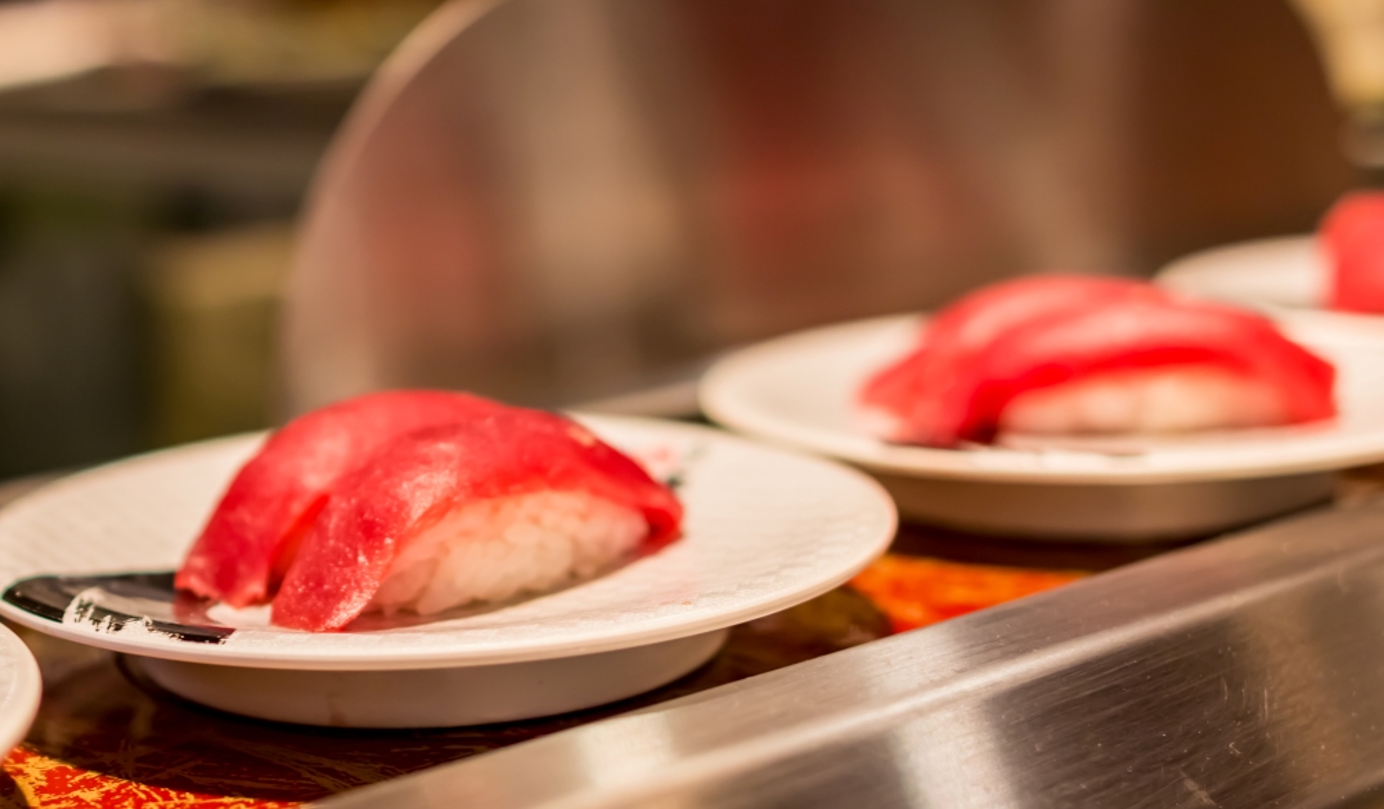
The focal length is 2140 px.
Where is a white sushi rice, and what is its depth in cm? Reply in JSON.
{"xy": [1146, 403], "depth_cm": 40.7}
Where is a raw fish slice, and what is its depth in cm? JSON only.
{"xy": [1131, 354], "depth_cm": 40.4}
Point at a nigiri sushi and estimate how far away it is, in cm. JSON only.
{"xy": [421, 512], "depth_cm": 32.8}
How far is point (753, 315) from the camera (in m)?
0.556
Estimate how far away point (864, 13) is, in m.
0.559
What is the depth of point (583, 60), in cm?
51.5
